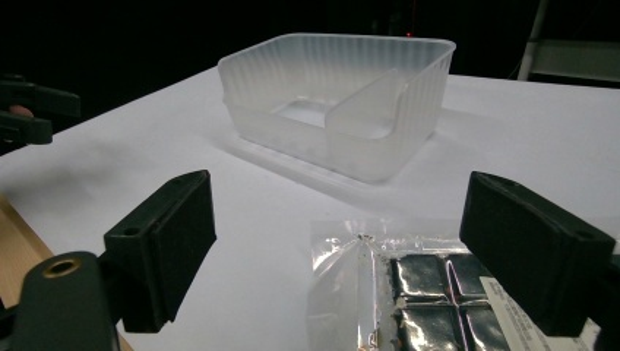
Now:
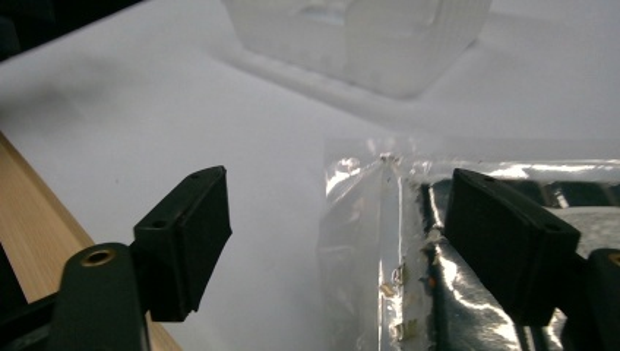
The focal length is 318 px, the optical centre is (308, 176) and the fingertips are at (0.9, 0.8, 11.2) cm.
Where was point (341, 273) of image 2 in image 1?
[326, 338]
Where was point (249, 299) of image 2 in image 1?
out of view
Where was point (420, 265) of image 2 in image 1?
[391, 329]
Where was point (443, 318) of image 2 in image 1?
out of view
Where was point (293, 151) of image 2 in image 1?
[284, 231]
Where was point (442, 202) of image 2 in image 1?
[407, 274]
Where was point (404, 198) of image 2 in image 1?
[377, 270]
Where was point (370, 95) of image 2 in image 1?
[348, 180]
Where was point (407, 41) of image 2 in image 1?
[376, 141]
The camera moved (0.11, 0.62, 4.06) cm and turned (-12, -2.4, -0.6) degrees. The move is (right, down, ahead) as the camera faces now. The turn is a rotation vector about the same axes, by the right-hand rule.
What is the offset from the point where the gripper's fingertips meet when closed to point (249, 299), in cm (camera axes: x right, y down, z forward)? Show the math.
In image 1: out of view, so can't triangulate
Estimated depth ≈ 15.8 cm
Right of the camera = (x - centre x) · depth / focal length = (249 - 308) · 15.8 / 318 = -2.9 cm
Down from the camera = (y - centre y) · depth / focal length = (299 - 176) · 15.8 / 318 = 6.1 cm
From the fingertips = (right, down, depth) - fingertips = (-2.9, 6.1, 15.8) - (0.9, 0.8, 11.2) = (-3.8, 5.3, 4.6) cm
Between the fingers? no
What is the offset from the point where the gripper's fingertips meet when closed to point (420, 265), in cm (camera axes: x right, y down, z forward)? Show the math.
In image 1: (391, 329)
Lens distortion: small
Without the rotation = (391, 329) rotated by (12, 2.4, 0.6) degrees = (398, 256)
Disparity in x = 398 - 420 = -22 px
Pixels from centre = 398 - 308 = 90 px
Depth = (focal length · move right - pixels from centre · move ahead) / disparity = (318 · 0.11 - 90 · 4.06) / (-22) = (34.98 - 365.4) / (-22) = -330.42 / (-22) = 15.0 cm
Right of the camera = (x - centre x) · depth / focal length = (420 - 308) · 15.0 / 318 = 5.3 cm
Down from the camera = (y - centre y) · depth / focal length = (265 - 176) · 15.0 / 318 = 4.2 cm
From the fingertips = (right, down, depth) - fingertips = (5.3, 4.2, 15.0) - (0.9, 0.8, 11.2) = (4.4, 3.4, 3.8) cm
Between the fingers? no
